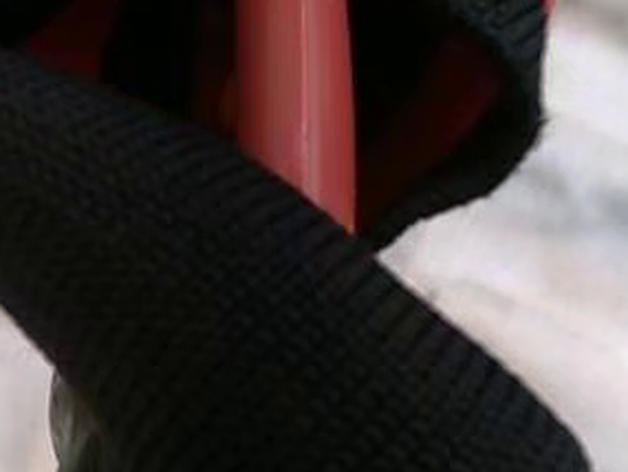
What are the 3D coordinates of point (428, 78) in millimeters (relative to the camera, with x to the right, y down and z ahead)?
(10, -14, 85)

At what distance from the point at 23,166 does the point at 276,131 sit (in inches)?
1.00

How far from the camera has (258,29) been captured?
0.078 m

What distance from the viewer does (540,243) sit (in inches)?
36.27

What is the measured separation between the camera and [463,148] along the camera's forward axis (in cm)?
8.9

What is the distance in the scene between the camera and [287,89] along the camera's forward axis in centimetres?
7.8

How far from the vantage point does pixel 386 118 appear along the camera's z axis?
3.53 inches

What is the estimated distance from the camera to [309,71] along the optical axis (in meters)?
0.079

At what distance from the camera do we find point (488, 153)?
89 millimetres

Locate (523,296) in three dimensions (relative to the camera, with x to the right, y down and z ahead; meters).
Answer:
(0.195, 0.060, 0.889)

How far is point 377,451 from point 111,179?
0.97 inches

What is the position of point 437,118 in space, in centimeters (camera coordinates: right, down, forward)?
(1.1, -1.1, 8.7)

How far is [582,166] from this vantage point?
97.5 centimetres

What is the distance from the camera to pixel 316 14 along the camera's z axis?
0.261 feet

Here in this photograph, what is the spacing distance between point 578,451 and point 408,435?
1.5cm
